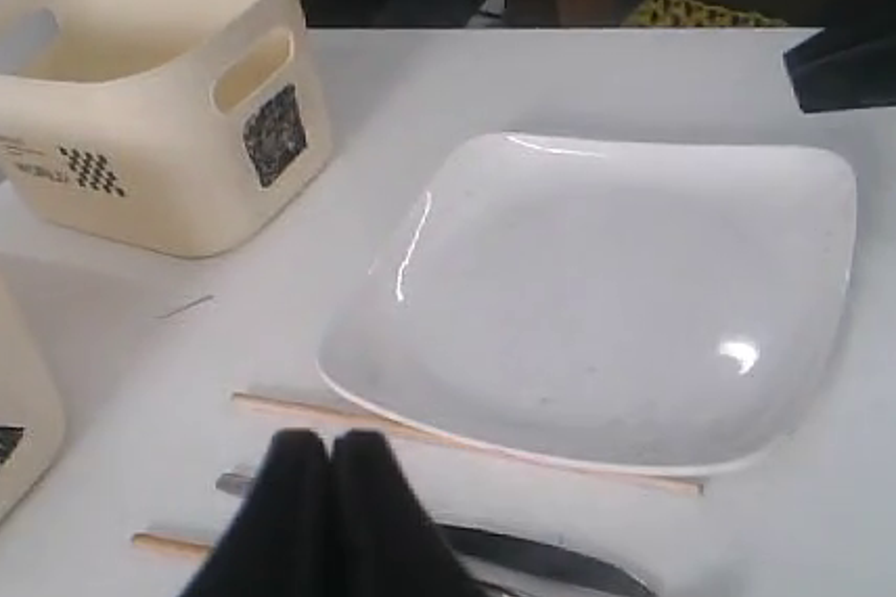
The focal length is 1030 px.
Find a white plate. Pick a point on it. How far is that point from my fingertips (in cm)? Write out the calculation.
Where the fingertips would meet: pixel (328, 505), depth ≈ 12.0 cm
White plate: pixel (580, 302), depth ≈ 53.9 cm
Ahead = object depth - fingertip depth = 53.9 - 12.0 = 41.9 cm
Right of the fingertips ≈ 13.8 cm
Down from the fingertips ≈ 0.6 cm
Straight-line distance = √(ahead² + right² + down²) = √(41.9² + 13.8² + 0.6²) = 44.1 cm
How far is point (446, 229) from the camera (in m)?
0.610
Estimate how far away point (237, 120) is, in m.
0.619
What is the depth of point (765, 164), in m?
0.574
